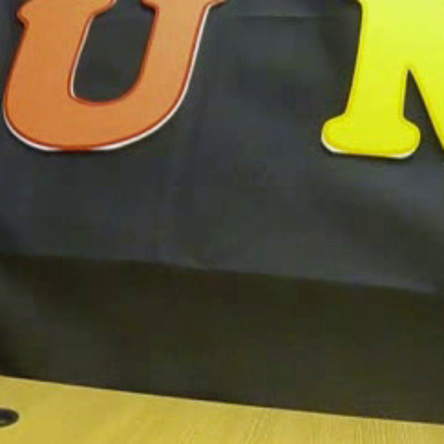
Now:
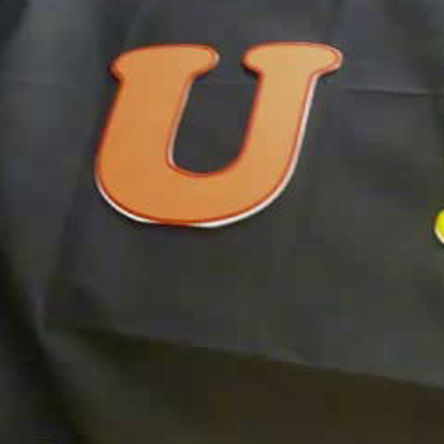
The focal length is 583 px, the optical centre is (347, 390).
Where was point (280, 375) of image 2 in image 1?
[178, 282]
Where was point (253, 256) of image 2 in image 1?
[149, 173]
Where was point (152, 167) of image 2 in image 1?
[54, 99]
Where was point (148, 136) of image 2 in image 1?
[51, 72]
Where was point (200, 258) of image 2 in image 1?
[100, 178]
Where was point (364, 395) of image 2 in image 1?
[258, 296]
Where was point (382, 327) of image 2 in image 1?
[271, 232]
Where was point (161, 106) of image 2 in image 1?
[63, 44]
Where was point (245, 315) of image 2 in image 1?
[144, 228]
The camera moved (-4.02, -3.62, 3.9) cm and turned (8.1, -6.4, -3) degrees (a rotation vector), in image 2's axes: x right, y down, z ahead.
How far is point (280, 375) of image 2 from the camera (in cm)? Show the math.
Same point in image 1: (178, 282)
Lens distortion: too large to triangulate
Depth by eye ≈ 60.9 cm
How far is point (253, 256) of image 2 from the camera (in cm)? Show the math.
Same point in image 1: (149, 173)
Lens distortion: too large to triangulate
Depth by eye ≈ 59.6 cm
